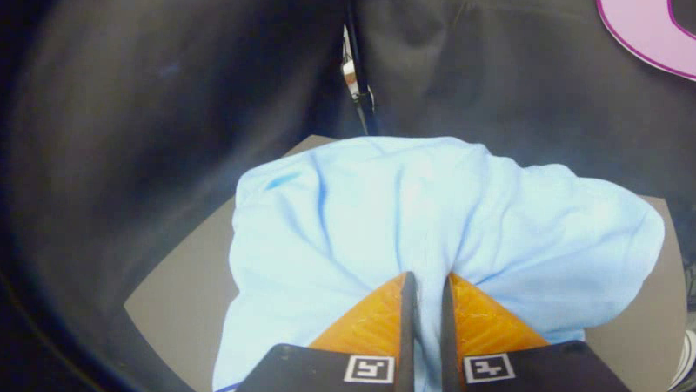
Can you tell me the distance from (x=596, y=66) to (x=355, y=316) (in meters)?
0.389

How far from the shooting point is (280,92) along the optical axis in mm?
307

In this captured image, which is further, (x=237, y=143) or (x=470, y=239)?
(x=237, y=143)

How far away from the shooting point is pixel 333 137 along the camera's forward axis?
406 millimetres

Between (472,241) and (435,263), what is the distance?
0.087 feet

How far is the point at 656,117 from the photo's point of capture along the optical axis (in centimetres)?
18.8

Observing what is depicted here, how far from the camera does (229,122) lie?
28.0 centimetres

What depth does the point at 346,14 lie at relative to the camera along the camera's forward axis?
0.298 metres

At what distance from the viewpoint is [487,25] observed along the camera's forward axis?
0.264 metres

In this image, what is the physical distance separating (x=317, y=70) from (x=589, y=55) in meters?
0.345

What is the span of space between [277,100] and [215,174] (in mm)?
119

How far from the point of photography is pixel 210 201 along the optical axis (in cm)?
29.9

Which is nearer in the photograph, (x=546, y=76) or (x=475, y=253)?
(x=475, y=253)

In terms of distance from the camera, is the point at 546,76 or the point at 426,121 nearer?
the point at 546,76

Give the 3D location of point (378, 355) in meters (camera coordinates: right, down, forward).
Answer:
(0.005, 0.060, 0.079)

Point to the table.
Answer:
(175, 295)

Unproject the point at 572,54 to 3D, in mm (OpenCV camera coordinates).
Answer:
(260, -198, 222)

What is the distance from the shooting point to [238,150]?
304mm
